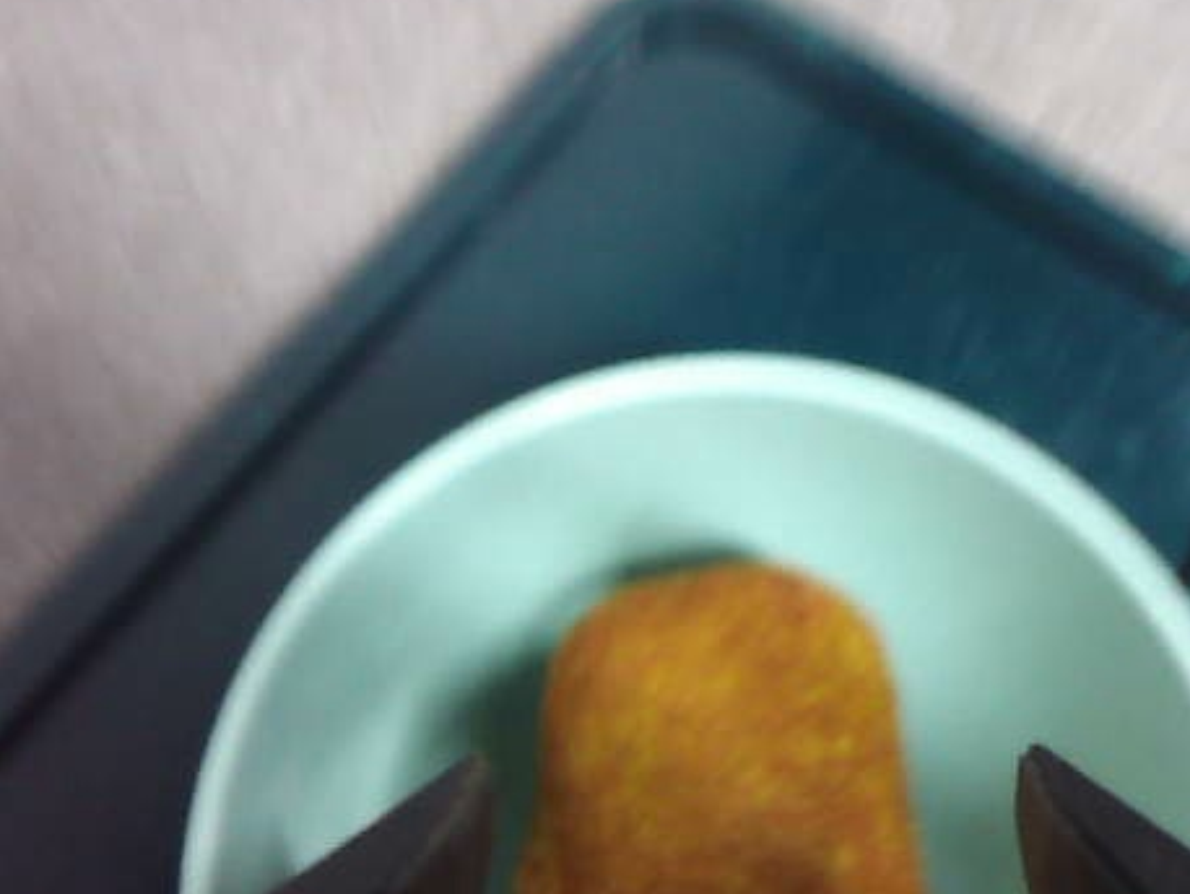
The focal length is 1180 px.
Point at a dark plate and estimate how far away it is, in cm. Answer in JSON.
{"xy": [897, 242], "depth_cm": 23.3}
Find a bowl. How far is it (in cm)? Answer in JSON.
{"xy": [1105, 632], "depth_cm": 15.4}
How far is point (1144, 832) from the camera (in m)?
0.101
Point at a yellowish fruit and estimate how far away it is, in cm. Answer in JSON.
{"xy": [721, 866], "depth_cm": 14.5}
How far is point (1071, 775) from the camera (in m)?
0.112
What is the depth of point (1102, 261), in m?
0.236
